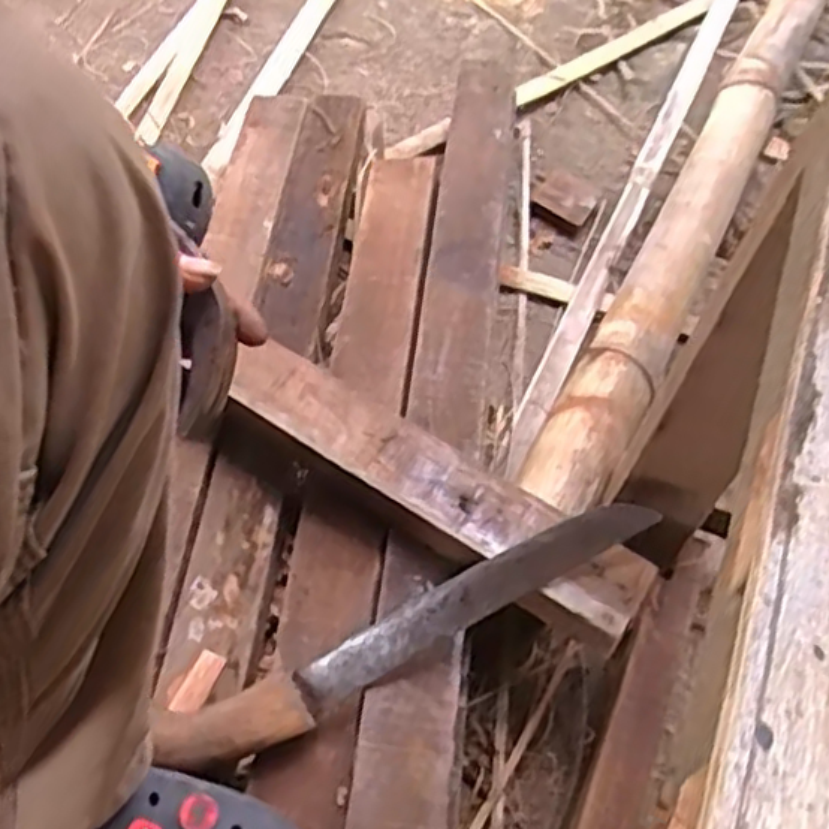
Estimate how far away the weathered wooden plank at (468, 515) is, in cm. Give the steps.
Edge pixels: (234, 376), (635, 616)
Actual size ≈ 31.4 cm
Apparent size = √((635 - 234)² + (616 - 376)²) = 467 px
Focal length ≈ 890 px
Distance = focal length × actual size / apparent size = 890 × 31.4 / 467 = 59.8 cm
